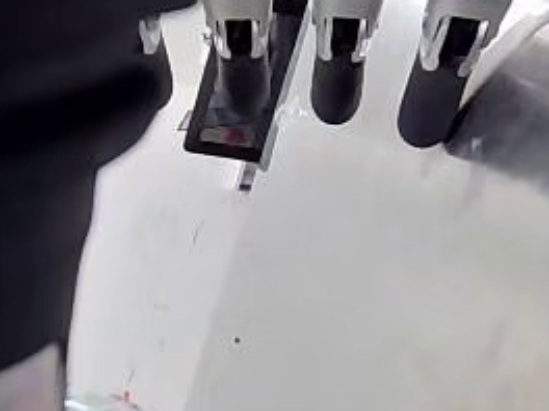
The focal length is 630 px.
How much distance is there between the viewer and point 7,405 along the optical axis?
6.4 centimetres

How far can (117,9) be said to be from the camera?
0.057 metres

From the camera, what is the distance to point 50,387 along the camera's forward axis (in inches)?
2.73

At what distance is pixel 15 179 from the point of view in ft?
0.179

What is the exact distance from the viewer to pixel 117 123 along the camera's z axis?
0.061 meters

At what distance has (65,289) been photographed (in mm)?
67
